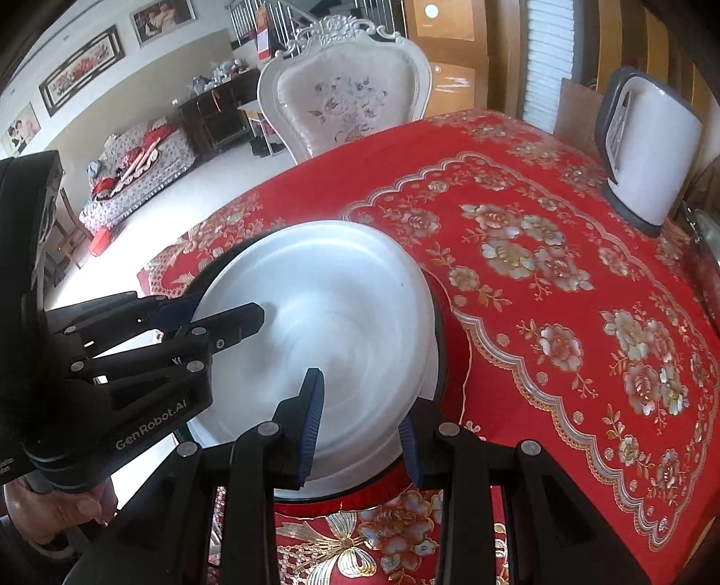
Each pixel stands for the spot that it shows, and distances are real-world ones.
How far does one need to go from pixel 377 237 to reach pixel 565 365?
0.19 meters

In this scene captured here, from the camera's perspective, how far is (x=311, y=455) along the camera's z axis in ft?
0.26

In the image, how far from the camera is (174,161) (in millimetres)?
2173

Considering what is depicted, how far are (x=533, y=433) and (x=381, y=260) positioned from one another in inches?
6.53

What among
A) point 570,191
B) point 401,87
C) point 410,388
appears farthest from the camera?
point 401,87

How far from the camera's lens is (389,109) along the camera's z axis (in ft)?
2.08

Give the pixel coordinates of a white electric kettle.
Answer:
(648, 149)

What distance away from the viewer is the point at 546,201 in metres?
0.29

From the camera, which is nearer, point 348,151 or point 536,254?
point 536,254

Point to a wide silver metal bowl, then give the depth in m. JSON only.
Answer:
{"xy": [324, 315], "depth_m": 0.158}

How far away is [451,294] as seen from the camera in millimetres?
231

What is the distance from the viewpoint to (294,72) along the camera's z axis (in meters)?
0.52

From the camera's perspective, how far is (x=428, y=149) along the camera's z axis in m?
0.39

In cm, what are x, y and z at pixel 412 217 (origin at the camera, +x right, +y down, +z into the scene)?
(6.2, -9.8, 29.3)

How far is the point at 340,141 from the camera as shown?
0.70m

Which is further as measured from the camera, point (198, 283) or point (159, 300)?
point (198, 283)

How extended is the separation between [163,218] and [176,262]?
2.25m

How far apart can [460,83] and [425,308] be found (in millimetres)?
1128

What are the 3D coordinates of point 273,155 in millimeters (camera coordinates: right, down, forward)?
(-725, -1310, 2105)
